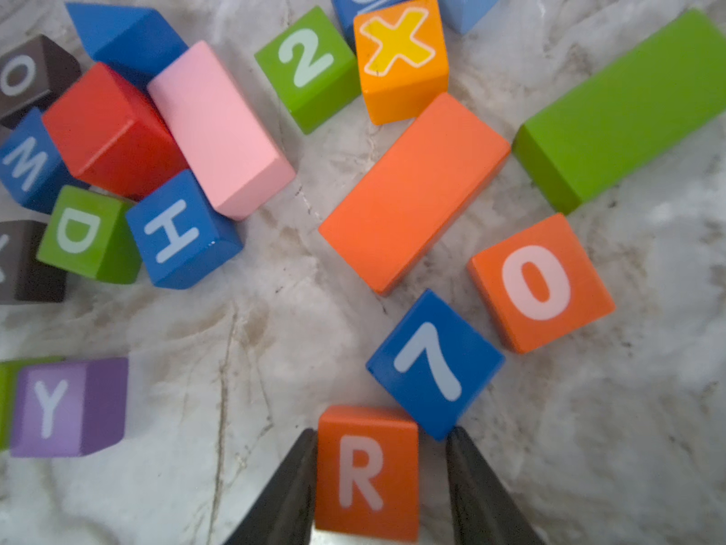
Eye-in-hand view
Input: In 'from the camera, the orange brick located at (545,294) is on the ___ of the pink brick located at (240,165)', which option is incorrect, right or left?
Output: Left
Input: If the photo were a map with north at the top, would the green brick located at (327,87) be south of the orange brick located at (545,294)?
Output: No
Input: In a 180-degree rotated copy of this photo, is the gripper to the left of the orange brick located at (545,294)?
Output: No
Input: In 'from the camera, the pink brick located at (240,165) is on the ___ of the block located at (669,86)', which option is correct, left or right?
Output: Left
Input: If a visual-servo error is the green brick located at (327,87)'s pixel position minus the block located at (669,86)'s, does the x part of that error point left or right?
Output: Left
